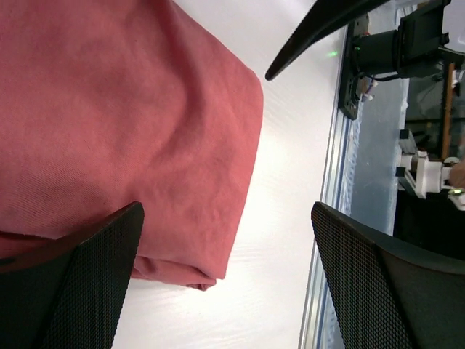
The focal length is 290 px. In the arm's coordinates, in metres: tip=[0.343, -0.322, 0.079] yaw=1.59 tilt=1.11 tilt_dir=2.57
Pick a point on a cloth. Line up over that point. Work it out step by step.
Cloth: at (126, 105)
Going straight down, the gripper lands at: (174, 203)
Offset right in the image ≈ -0.032 m
Offset up in the image ≈ 0.056 m
Image right, in the arm's axes = (cos(yaw), sin(yaw)) = (cos(1.59), sin(1.59)) = (-0.019, 1.000)
Image up, in the arm's axes = (-sin(yaw), cos(yaw)) = (-1.000, -0.019)
Move = offset right · image right + offset up · image up = -0.032 · (-0.019, 1.000) + 0.056 · (-1.000, -0.019) = (-0.055, -0.033) m
Goal = tip + move = (0.343, -0.322) + (-0.055, -0.033) = (0.288, -0.355) m
Length of the move = √((-0.055)² + (-0.033)²) = 0.064 m
Already lined up (within 0.02 m)? 0.064 ≥ 0.02, so no
